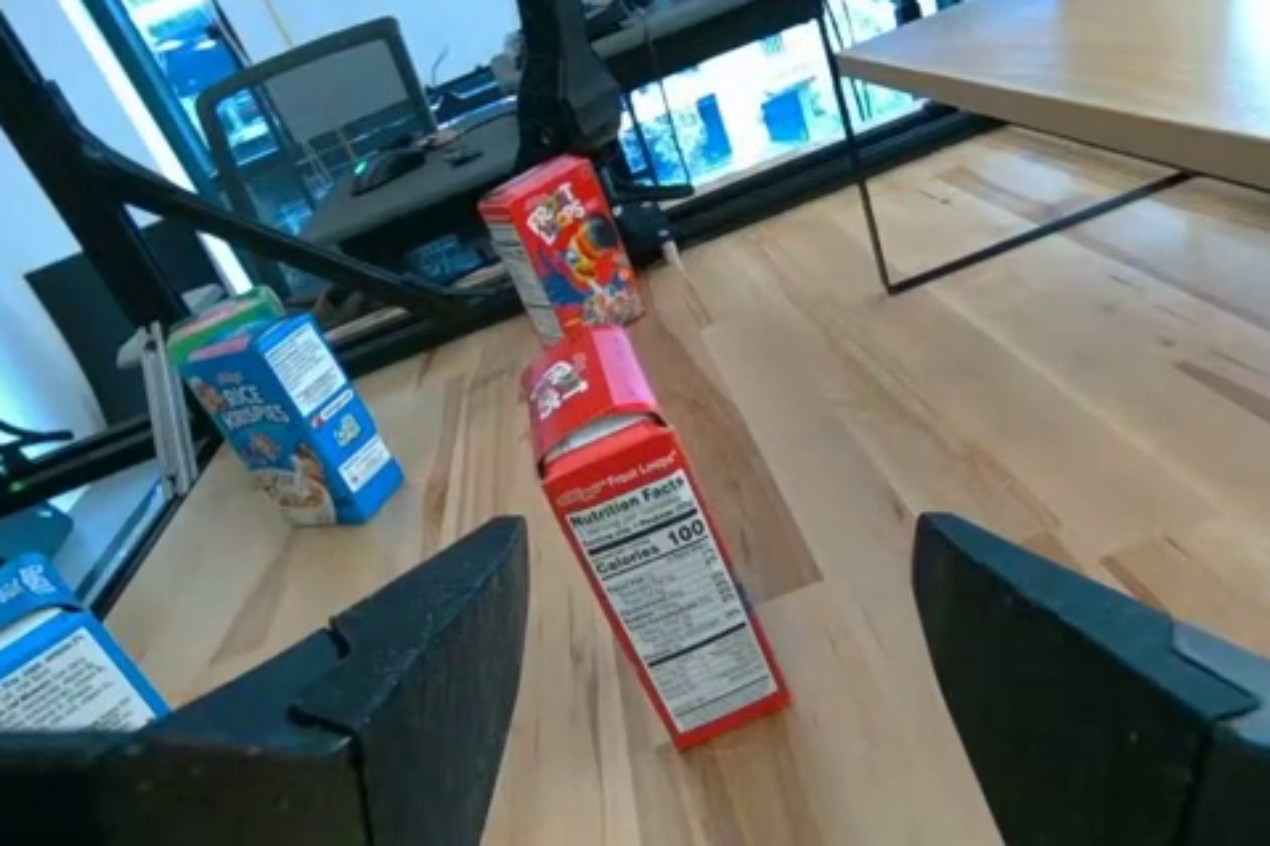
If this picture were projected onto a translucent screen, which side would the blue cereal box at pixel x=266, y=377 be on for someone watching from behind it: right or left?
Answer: right
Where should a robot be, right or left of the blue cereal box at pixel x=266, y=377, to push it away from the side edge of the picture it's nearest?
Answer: left
